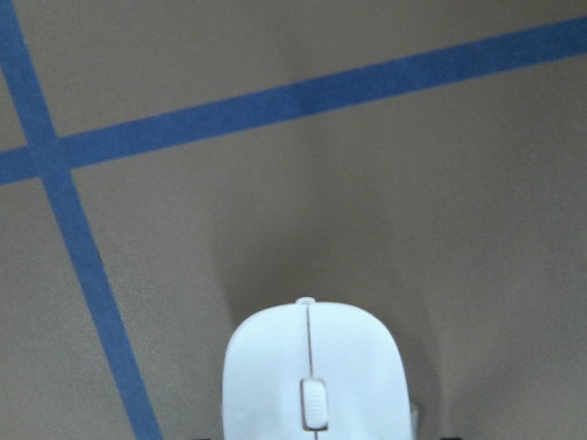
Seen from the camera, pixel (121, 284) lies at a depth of 5.8 in.
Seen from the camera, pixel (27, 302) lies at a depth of 5.9 in.
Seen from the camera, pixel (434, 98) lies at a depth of 5.0 in.
